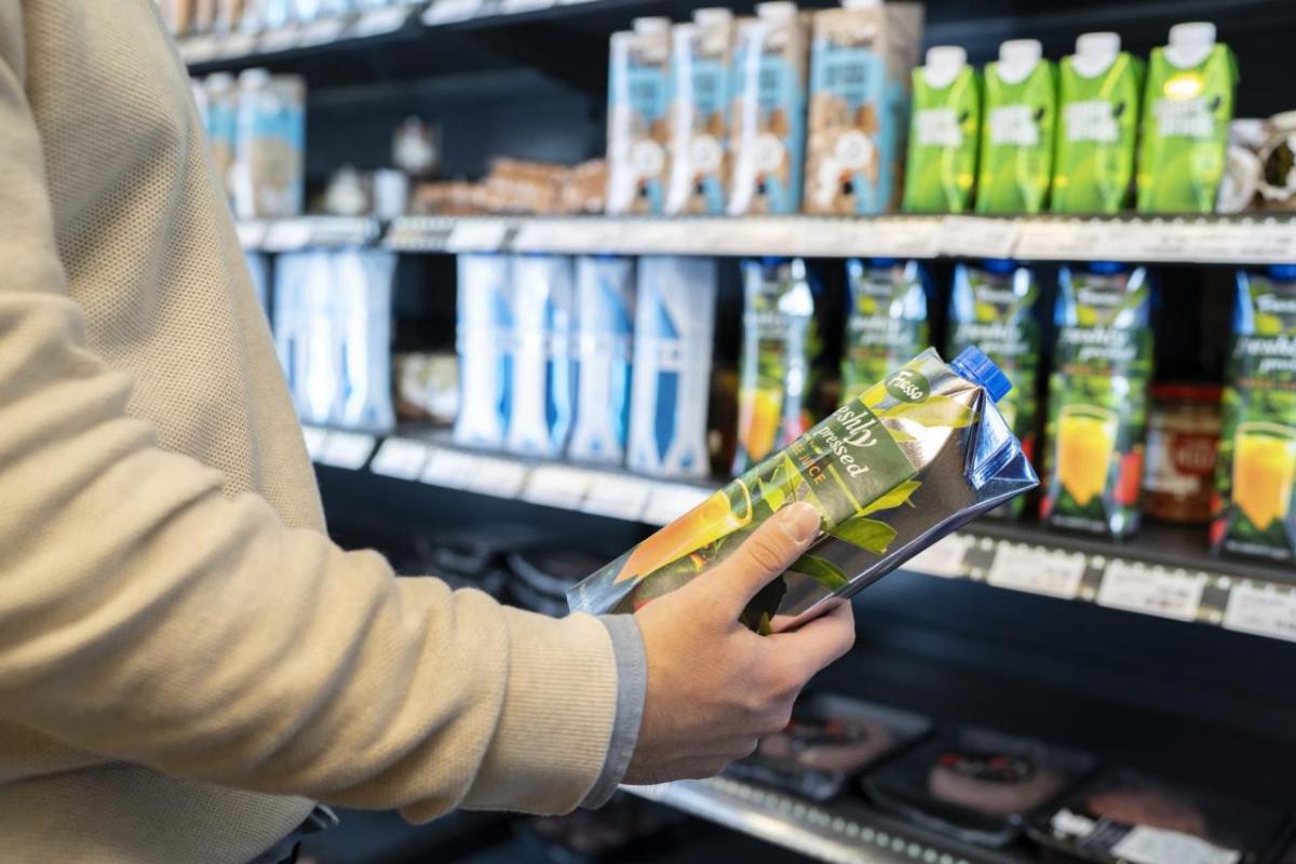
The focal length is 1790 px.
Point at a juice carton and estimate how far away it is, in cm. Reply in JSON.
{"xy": [851, 488], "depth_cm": 87.6}
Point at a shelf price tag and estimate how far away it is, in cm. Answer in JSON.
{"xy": [1151, 591], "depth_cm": 118.4}
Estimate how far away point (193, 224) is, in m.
0.824
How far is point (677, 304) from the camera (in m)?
1.480
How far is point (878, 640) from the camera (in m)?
1.642
